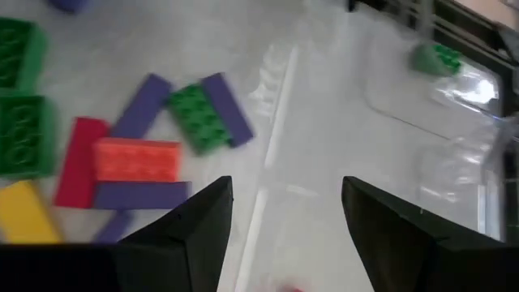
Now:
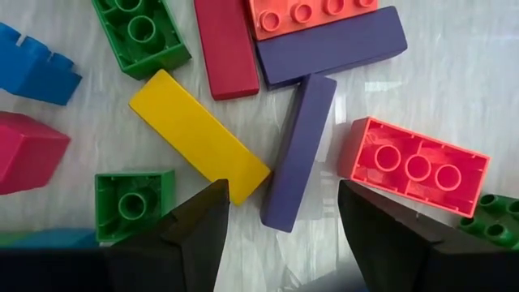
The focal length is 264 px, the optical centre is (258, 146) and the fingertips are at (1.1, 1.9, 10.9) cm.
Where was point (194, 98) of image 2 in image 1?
[39, 203]
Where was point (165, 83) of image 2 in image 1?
[22, 189]
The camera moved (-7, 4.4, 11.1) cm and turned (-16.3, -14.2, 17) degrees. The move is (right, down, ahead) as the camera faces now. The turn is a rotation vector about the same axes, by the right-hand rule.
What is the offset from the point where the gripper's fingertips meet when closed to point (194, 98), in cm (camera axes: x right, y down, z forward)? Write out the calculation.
Same point in image 1: (39, 203)
Lens distortion: small
Without the rotation = (39, 203) rotated by (16.3, 14.2, -17) degrees = (149, 167)
Parallax in y = 167 − 98 = 69 px
Pixels from centre = 167 − 146 = 21 px
Depth = (focal length × move down − pixels from centre × move ahead) ÷ parallax = (264 × 4.4 − 21 × 11.1) ÷ 69 = (1161.6 − 233.1) ÷ 69 = 928.5 ÷ 69 = 13.5 cm
Right of the camera = (x − centre x) × depth ÷ focal length = (194 − 258) × 13.5 ÷ 264 = -3.3 cm
Down from the camera = (y − centre y) × depth ÷ focal length = (98 − 146) × 13.5 ÷ 264 = -2.5 cm
From the fingertips = (right, down, depth) − fingertips = (-3.3, -2.5, 13.5) − (1.1, 1.9, 10.9) = (-4.4, -4.4, 2.6) cm
Would closing now pinch that exact spot? no
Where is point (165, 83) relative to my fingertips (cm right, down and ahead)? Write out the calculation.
Same point in image 1: (22, 189)
Lens distortion: small
Without the rotation = (22, 189) rotated by (16.3, 14.2, -17) degrees = (133, 160)
Parallax in y = 160 − 83 = 77 px
Pixels from centre = 160 − 146 = 14 px
Depth = (focal length × move down − pixels from centre × move ahead) ÷ parallax = (264 × 4.4 − 14 × 11.1) ÷ 77 = (1161.6 − 155.4) ÷ 77 = 1006.2 ÷ 77 = 13.1 cm
Right of the camera = (x − centre x) × depth ÷ focal length = (165 − 258) × 13.1 ÷ 264 = -4.6 cm
Down from the camera = (y − centre y) × depth ÷ focal length = (83 − 146) × 13.1 ÷ 264 = -3.1 cm
From the fingertips = (right, down, depth) − fingertips = (-4.6, -3.1, 13.1) − (1.1, 1.9, 10.9) = (-5.7, -5.0, 2.2) cm
Would closing now pinch that exact spot? no
